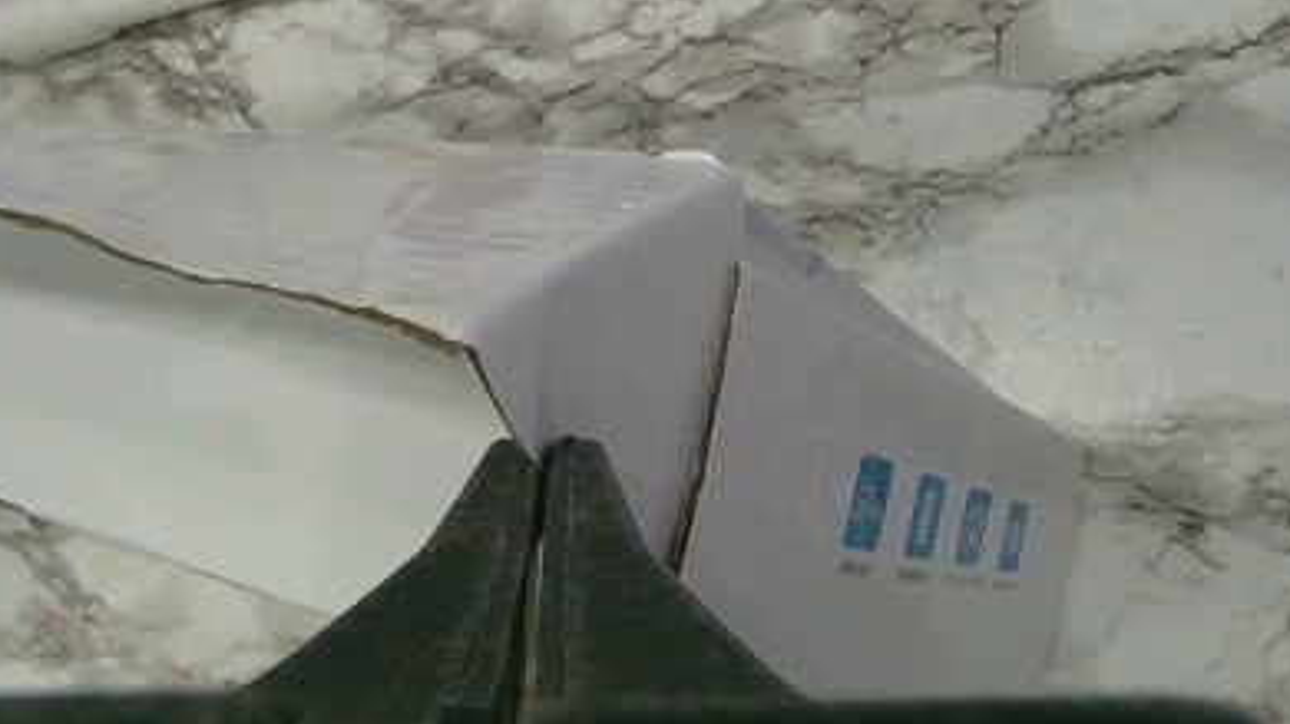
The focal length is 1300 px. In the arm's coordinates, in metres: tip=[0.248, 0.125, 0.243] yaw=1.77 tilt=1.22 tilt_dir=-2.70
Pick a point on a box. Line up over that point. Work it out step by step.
Box: pixel (233, 355)
Spot straight below the gripper: (745, 506)
Gap right in the image ≈ -0.079 m
Gap up in the image ≈ 0.028 m
Image right, in the arm's axes = (cos(yaw), sin(yaw)) = (cos(1.77), sin(1.77)) = (-0.198, 0.980)
Image up, in the arm's axes = (-sin(yaw), cos(yaw)) = (-0.980, -0.198)
Move = gap right · image right + gap up · image up = -0.079 · (-0.198, 0.980) + 0.028 · (-0.980, -0.198) = (-0.012, -0.083) m
Goal = tip + move = (0.248, 0.125) + (-0.012, -0.083) = (0.236, 0.042) m
Distance to move = √((-0.012)² + (-0.083)²) = 0.084 m
Already lined up (within 0.02 m)? 0.084 ≥ 0.02, so no
